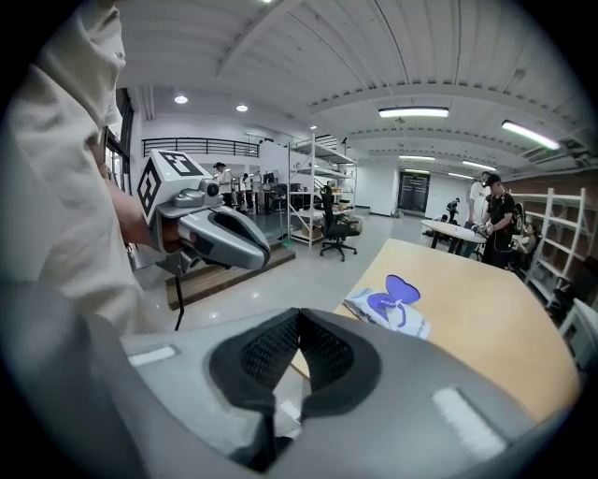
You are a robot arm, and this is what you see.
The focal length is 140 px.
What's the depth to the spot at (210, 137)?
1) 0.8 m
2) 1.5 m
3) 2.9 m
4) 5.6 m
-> 4) 5.6 m
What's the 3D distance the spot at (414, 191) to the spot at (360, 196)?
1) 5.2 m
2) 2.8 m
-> 2) 2.8 m
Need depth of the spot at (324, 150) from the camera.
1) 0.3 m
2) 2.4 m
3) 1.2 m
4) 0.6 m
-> 2) 2.4 m
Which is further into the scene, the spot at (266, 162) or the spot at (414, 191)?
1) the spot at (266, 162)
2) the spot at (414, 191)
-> 1) the spot at (266, 162)
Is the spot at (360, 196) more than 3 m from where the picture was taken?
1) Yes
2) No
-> 1) Yes
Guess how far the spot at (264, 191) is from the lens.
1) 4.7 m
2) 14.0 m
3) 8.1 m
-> 1) 4.7 m
